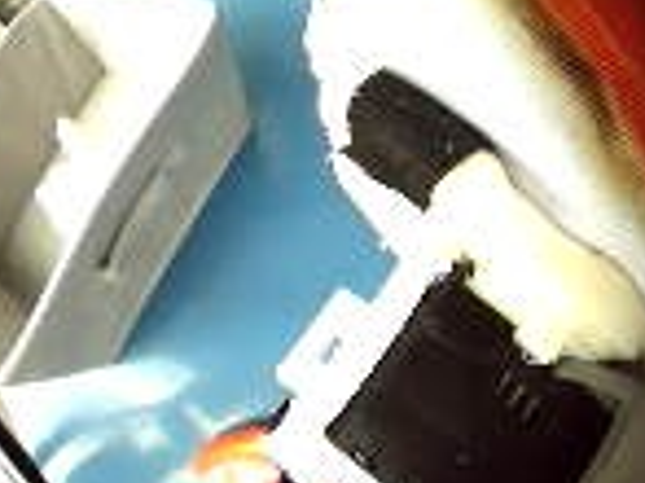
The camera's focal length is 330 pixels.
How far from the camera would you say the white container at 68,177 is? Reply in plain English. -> Around 253 mm.
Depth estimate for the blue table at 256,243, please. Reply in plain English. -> 335 mm, roughly.
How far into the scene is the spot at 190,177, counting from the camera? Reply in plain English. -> Roughly 287 mm from the viewpoint.
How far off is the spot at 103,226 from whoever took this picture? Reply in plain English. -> Depth: 192 mm.
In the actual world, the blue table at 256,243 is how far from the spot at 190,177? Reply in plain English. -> Just about 92 mm.
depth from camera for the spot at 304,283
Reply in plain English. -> Depth: 329 mm.
